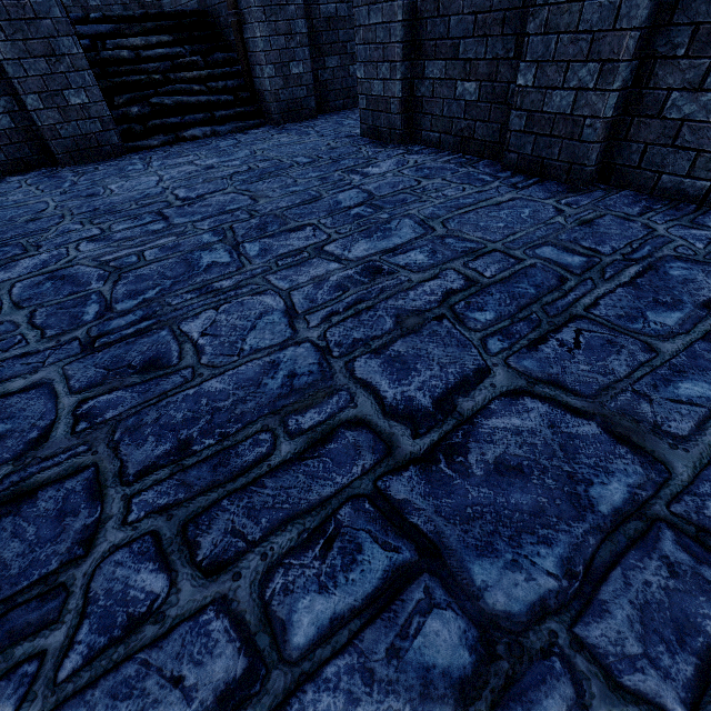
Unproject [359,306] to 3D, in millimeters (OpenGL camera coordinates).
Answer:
(24, 306, -2197)

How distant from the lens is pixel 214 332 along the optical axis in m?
2.10

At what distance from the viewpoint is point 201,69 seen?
731cm

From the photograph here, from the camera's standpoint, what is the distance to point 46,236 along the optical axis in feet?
11.4

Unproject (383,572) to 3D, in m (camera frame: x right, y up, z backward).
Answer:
(0.09, -0.68, -1.11)

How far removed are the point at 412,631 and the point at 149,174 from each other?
5.92 m

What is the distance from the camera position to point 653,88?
2.85 meters

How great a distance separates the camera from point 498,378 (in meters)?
1.67

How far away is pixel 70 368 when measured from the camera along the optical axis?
1.95 metres

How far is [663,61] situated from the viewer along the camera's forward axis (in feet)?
8.99

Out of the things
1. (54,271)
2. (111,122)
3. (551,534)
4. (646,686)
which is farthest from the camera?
(111,122)

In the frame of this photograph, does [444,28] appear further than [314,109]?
No

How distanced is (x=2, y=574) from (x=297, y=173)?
4443mm

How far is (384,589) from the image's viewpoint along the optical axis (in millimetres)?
1075

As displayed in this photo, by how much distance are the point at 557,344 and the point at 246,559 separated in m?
1.69

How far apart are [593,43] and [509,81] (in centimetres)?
97

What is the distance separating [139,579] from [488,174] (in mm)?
4392

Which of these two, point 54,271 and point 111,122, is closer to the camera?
point 54,271

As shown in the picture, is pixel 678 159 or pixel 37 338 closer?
pixel 37 338

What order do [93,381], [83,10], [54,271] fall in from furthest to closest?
[83,10], [54,271], [93,381]

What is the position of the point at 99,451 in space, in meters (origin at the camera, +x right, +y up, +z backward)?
(-1.10, -0.41, -1.53)

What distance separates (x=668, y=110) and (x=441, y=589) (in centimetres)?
389

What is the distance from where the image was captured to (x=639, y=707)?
857 millimetres
